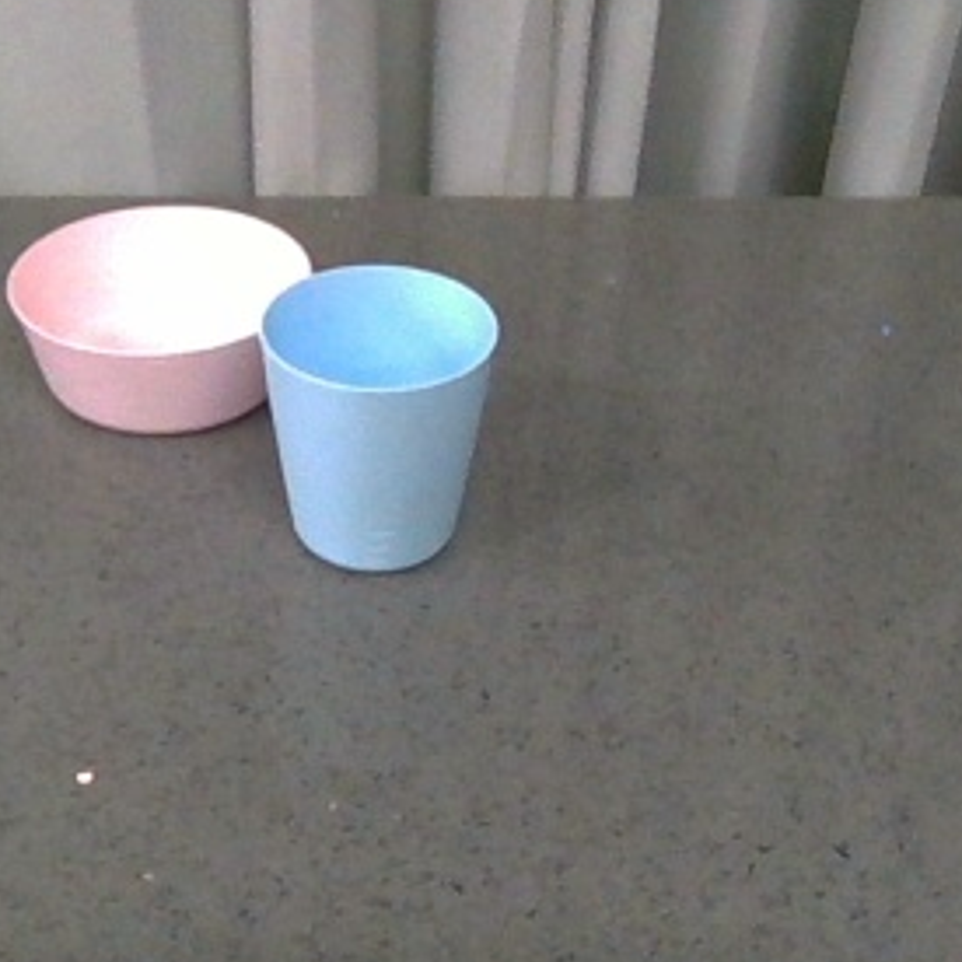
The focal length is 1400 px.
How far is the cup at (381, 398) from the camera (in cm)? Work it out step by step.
Actual span ≈ 10.2 cm
Edges: (381, 267), (381, 568)
Apparent span = 568 - 267 = 301 px
Depth = focal length * actual span / apparent span = 1400 * 10.2 / 301 = 47.4 cm
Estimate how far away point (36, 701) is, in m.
0.42
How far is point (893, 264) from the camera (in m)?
0.66
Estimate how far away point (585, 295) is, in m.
0.63
